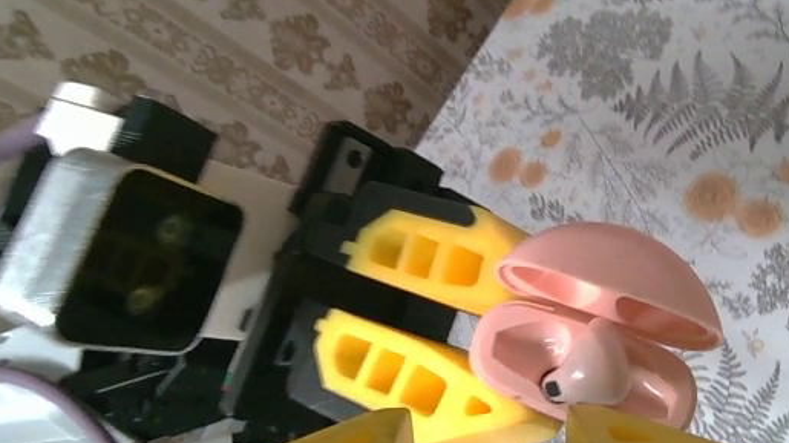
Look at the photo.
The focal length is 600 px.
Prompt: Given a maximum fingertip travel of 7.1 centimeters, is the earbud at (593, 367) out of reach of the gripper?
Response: No

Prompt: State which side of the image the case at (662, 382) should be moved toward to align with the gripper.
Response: Left

